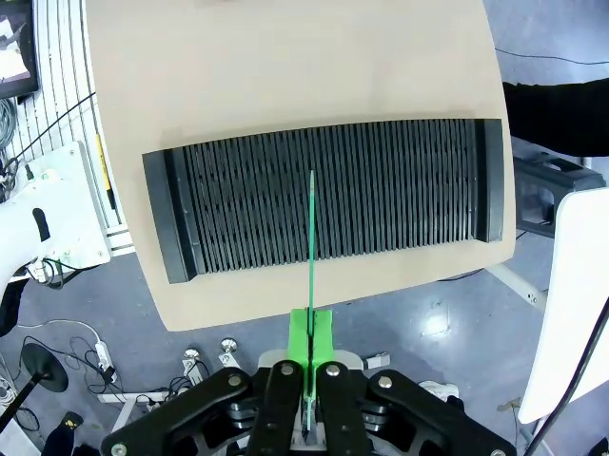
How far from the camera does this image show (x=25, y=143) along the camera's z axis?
522mm

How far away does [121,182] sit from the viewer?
438mm

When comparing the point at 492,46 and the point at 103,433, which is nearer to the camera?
the point at 492,46

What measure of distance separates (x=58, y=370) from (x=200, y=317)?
1.781 metres

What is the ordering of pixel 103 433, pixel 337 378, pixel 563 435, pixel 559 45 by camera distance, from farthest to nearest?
pixel 563 435 → pixel 103 433 → pixel 559 45 → pixel 337 378

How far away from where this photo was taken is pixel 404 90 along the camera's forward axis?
42.7 centimetres

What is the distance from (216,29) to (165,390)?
175.4 cm

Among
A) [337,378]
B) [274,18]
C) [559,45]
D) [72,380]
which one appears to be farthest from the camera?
[72,380]

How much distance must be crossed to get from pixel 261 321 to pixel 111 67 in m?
1.302

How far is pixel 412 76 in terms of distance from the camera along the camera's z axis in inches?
16.57

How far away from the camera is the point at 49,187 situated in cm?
50.3

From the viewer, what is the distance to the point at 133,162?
432mm

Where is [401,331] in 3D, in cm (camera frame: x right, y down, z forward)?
(47.5, 46.4, 159.0)

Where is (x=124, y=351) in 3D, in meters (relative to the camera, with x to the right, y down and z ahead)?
(-0.943, 0.600, 1.531)

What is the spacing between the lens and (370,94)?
0.427 m

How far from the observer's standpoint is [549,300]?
56.0 centimetres

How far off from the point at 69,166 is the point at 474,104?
0.716 metres

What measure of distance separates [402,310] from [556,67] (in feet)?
4.913

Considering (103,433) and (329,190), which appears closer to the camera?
(329,190)

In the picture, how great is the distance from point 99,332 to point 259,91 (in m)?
1.625

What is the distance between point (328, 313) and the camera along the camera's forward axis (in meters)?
0.139

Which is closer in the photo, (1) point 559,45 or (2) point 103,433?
(1) point 559,45

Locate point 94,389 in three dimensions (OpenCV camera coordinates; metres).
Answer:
(-1.243, 0.900, 1.596)
